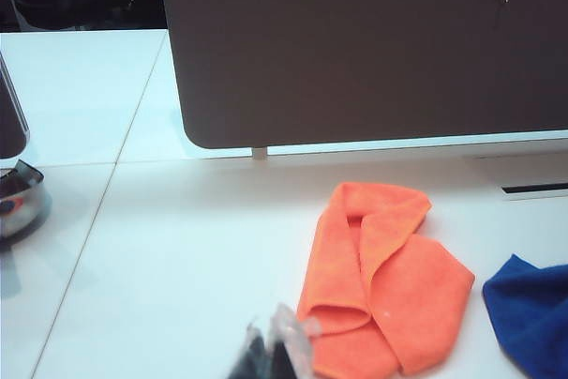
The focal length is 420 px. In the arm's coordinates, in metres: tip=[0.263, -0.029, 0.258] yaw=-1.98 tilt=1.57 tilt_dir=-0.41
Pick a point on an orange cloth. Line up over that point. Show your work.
Orange cloth: at (384, 287)
Where the gripper would land: below the picture
Error right in the picture: about 0.079 m
Error up in the picture: about 0.240 m
Picture right, in the arm's axes = (cos(yaw), sin(yaw)) = (cos(-1.98), sin(-1.98)) = (-0.398, -0.917)
Picture up, in the arm's axes = (-sin(yaw), cos(yaw)) = (0.917, -0.398)
Move = error right * picture right + error up * picture up = 0.079 * (-0.398, -0.917) + 0.240 * (0.917, -0.398) = (0.189, -0.168) m
Target = tip + move = (0.263, -0.029) + (0.189, -0.168) = (0.452, -0.197) m
Distance to move = sqrt(0.189^2 + (-0.168)^2) = 0.253 m
Already lined up (within 0.02 m)? 0.253 >= 0.02, so no
